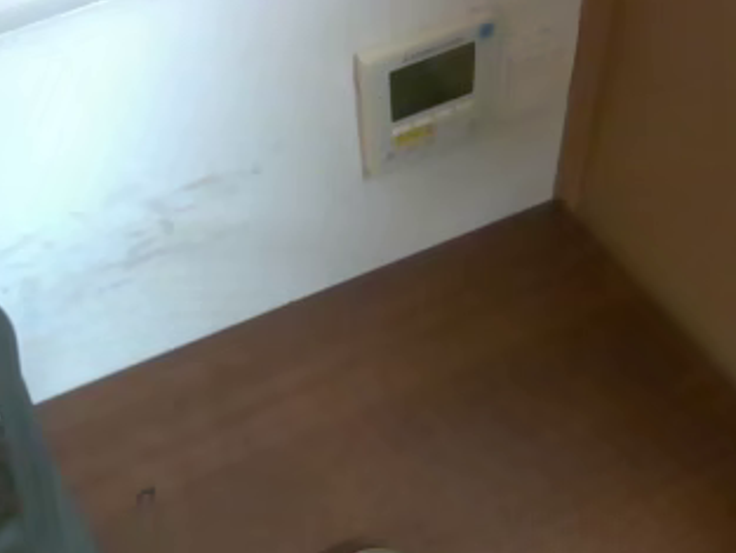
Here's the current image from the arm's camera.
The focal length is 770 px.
Looking through the camera, pixel 5,238 is about 59 cm away.
Of pixel 8,380 and pixel 55,55, the more distant from the viewpoint is pixel 55,55.
The real-world distance between pixel 600,85 and pixel 8,380 is approximately 59 cm.
The vector from pixel 5,238 to pixel 55,55 has a length of 16 cm.
